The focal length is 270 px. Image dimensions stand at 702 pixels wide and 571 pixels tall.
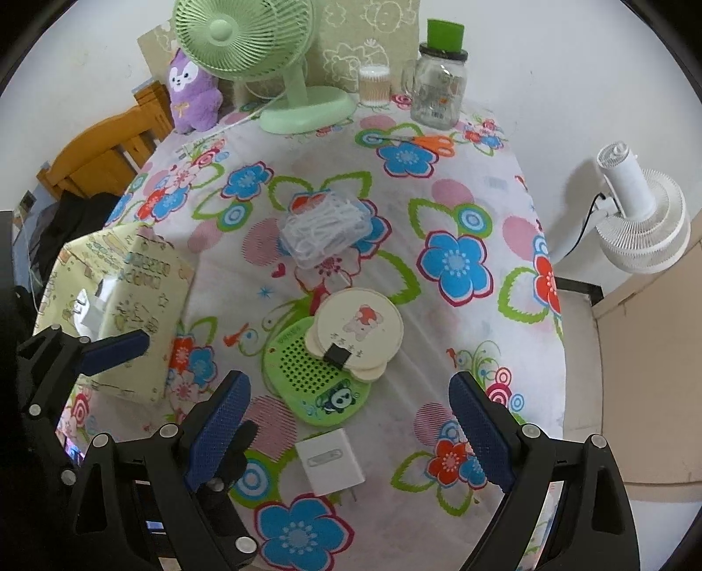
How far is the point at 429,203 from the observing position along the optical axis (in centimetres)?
28.7

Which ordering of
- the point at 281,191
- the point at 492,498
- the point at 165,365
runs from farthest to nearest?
the point at 281,191
the point at 165,365
the point at 492,498

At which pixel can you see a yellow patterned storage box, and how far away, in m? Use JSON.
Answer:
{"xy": [123, 303], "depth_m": 0.164}

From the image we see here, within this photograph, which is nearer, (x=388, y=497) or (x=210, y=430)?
(x=210, y=430)

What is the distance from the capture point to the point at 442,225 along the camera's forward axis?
0.897 ft

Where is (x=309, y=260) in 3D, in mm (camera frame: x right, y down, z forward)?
(-37, -38, 255)

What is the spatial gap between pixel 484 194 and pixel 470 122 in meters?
0.203

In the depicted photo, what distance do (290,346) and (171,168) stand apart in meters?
0.422

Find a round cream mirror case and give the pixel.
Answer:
[358, 334]

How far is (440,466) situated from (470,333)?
0.119m

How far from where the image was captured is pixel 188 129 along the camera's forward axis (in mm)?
419

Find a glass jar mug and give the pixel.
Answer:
[439,88]

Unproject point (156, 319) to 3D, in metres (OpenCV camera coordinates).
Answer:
(-0.181, 0.017, 0.208)

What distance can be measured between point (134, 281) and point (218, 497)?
0.626 ft

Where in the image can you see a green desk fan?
(263, 57)

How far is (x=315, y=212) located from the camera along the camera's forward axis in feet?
0.868

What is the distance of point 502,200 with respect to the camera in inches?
11.27

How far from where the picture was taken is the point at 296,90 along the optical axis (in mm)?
347

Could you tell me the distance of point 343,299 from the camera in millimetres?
231

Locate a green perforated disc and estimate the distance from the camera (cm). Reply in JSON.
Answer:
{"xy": [314, 378], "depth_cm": 21.2}

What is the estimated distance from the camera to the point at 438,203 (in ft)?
0.940

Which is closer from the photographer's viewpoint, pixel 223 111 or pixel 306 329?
pixel 306 329

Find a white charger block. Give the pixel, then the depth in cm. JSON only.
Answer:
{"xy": [329, 461], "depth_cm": 17.0}
